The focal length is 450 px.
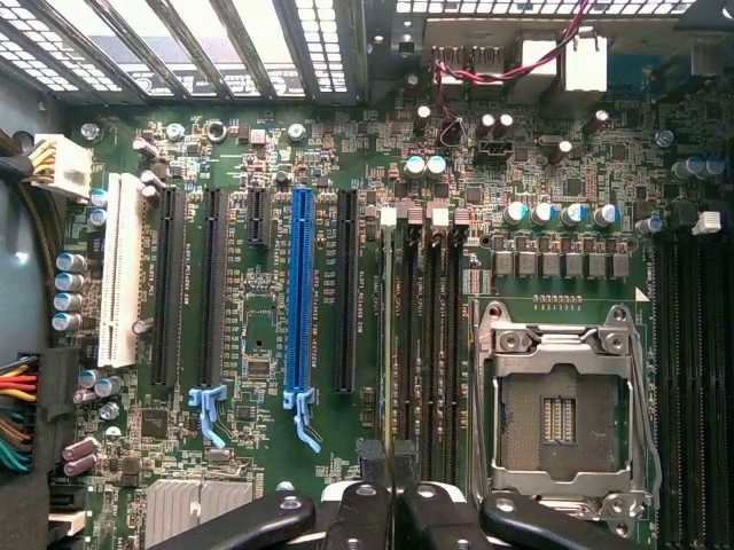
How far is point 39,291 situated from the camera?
0.207 metres

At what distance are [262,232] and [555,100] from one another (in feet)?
0.461

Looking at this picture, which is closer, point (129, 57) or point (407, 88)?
point (129, 57)

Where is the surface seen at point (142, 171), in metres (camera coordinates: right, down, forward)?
(-0.106, -0.052, 0.214)

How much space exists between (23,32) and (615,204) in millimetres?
248

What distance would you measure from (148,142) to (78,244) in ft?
0.192

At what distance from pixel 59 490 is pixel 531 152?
0.865 ft

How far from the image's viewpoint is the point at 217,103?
0.704ft

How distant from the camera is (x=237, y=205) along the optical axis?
21.2cm

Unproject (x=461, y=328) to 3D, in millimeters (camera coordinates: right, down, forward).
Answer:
(43, 22, 203)

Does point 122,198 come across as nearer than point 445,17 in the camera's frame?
No

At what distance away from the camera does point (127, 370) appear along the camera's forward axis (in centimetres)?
20.8

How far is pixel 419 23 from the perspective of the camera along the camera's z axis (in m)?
0.181

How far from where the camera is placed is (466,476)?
19.8 centimetres

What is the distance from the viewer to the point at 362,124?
0.213 meters

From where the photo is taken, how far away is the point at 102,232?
210 millimetres

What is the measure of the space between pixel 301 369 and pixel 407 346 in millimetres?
48

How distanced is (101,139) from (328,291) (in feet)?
0.435

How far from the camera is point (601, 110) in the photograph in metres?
0.209

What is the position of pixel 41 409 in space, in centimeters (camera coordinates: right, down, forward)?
(-13.5, 5.4, 18.5)
